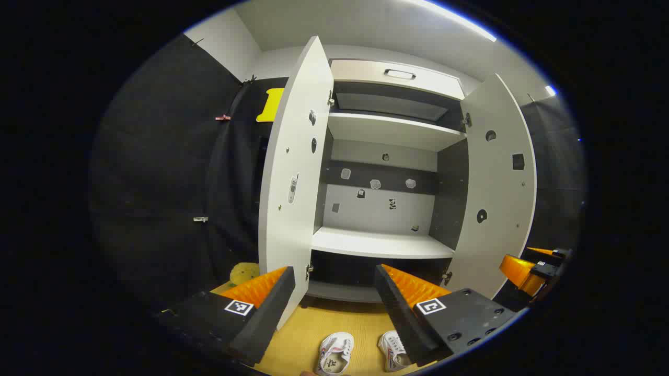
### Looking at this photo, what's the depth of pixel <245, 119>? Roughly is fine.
Around 84 centimeters

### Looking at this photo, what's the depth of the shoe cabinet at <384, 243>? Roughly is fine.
Around 52 centimeters

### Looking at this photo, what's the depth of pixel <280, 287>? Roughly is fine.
Around 10 centimeters

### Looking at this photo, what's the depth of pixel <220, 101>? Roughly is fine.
Around 73 centimeters

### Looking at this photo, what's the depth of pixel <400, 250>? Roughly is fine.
Around 44 centimeters

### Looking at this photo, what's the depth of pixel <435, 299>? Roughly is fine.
Around 6 centimeters

